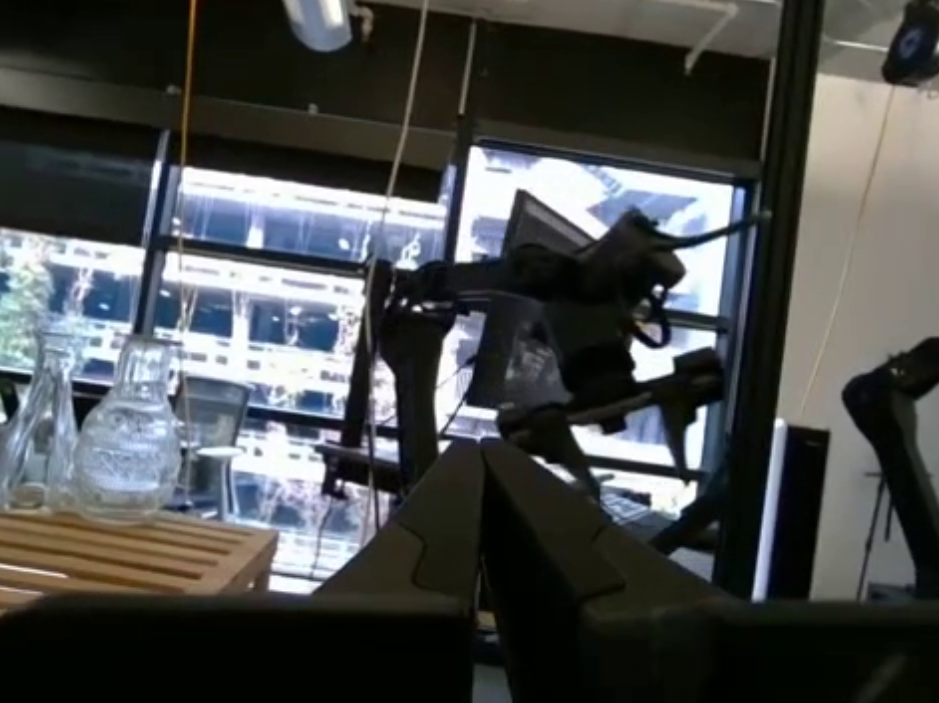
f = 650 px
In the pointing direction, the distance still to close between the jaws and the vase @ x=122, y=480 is 29cm.
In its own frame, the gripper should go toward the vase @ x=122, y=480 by 21cm left and 18cm down.
